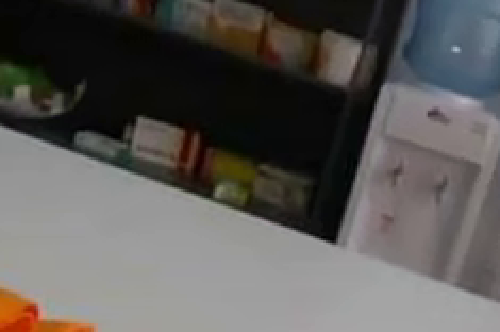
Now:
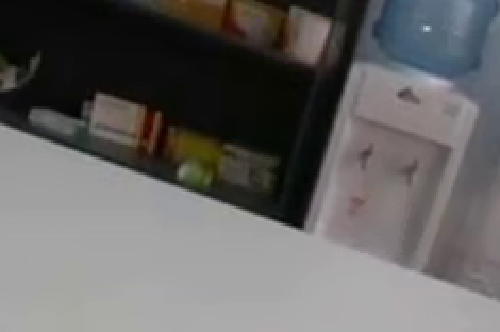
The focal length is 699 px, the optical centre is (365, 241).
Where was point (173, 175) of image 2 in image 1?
[209, 193]
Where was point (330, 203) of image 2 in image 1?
[362, 220]
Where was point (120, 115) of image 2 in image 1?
[160, 138]
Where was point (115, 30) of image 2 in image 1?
[157, 57]
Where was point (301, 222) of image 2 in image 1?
[333, 237]
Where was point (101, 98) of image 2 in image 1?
[142, 122]
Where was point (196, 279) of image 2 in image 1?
[216, 282]
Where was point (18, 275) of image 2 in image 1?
[50, 274]
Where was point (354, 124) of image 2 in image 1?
[384, 143]
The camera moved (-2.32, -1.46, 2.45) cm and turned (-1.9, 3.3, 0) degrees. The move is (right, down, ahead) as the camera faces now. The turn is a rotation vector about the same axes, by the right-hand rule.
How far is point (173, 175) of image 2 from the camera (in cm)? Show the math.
Match in image 1: (209, 193)
Lens distortion: small
With the camera's turn undone = (209, 193) rotated by (1.9, -3.3, 0) degrees = (166, 169)
Parallax in x = 166 - 173 = -7 px, too small to triangulate
Depth ~ 177.7 cm
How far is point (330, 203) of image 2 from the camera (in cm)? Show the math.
Match in image 1: (362, 220)
Lens distortion: small
With the camera's turn undone = (362, 220) rotated by (1.9, -3.3, 0) degrees = (322, 197)
Parallax in x = 322 - 330 = -8 px, too small to triangulate
Depth ~ 163.8 cm
